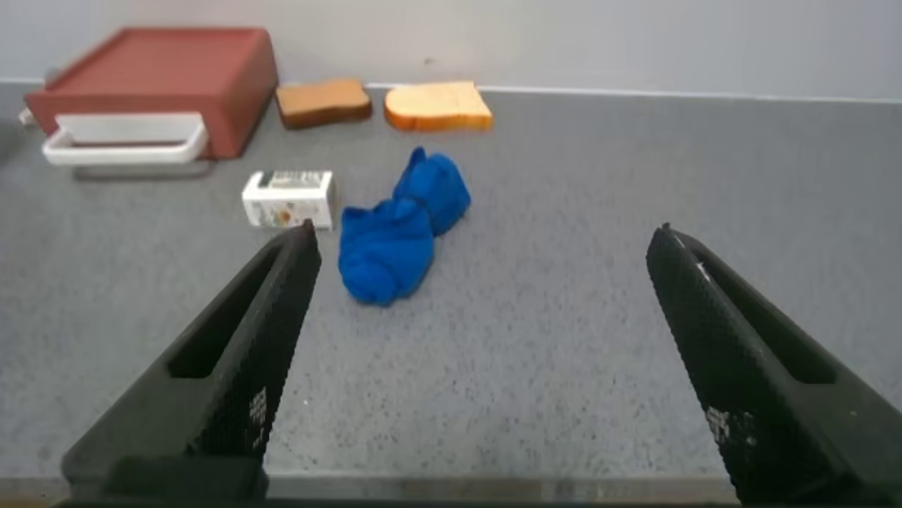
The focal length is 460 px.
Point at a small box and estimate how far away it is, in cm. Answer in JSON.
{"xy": [286, 196], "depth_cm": 41.2}
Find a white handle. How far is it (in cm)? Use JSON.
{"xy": [148, 127], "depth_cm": 48.7}
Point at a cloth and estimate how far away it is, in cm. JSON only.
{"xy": [389, 232], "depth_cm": 36.5}
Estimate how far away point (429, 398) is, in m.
0.316
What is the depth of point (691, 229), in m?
0.457
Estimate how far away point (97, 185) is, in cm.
48.6
